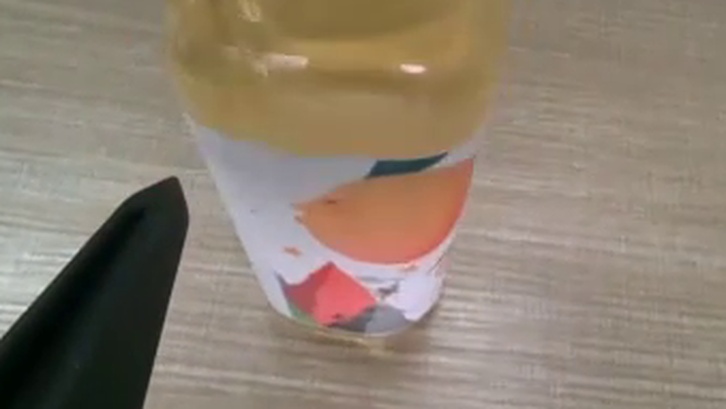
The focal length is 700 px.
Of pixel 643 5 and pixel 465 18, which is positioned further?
pixel 643 5

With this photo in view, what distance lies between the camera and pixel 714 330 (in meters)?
0.256

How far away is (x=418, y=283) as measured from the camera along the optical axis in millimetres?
203

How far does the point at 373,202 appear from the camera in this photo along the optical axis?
14.6 cm

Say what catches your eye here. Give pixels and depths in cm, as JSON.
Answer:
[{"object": "bottle", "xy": [341, 86], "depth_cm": 12.1}]

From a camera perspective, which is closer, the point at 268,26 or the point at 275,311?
the point at 268,26

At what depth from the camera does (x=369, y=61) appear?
0.389 feet

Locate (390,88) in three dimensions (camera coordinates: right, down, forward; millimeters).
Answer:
(5, -20, 122)

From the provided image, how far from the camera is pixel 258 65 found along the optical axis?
0.119m

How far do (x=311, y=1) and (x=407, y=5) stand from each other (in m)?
0.016

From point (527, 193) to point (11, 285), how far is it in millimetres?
198

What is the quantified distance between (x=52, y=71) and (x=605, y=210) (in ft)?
0.769

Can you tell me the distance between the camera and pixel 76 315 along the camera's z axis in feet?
0.303

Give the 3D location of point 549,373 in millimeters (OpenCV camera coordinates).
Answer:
(68, 61, 249)

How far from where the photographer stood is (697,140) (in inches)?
11.53

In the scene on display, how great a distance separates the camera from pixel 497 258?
0.268 metres

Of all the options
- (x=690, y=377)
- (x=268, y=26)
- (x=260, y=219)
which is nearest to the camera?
(x=268, y=26)

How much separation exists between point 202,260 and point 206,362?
0.130 ft
